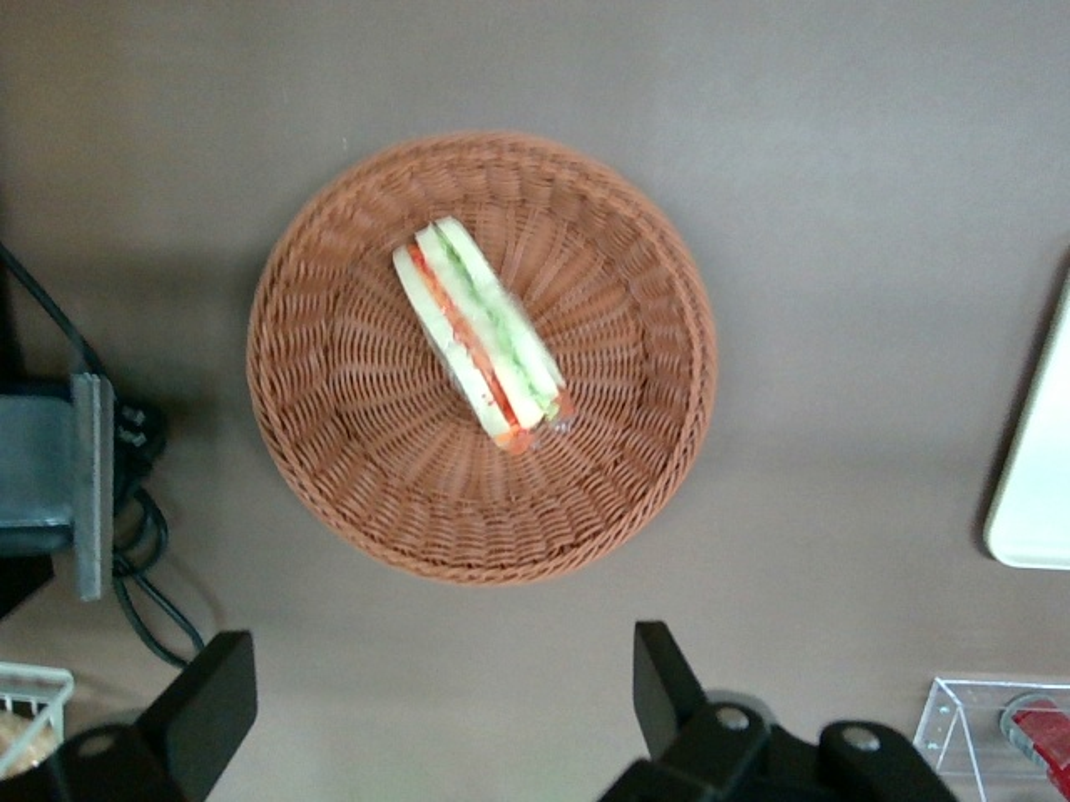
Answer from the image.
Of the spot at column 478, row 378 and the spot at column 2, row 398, the spot at column 2, row 398 is lower.
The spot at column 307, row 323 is 1.1 inches above the table.
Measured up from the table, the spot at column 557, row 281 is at 0.7 inches.
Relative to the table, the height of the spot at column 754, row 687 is 0.0 inches.
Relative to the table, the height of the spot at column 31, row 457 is 2.7 inches.
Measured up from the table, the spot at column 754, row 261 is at 0.0 inches.
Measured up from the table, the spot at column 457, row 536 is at 1.3 inches.
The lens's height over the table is 17.6 inches.
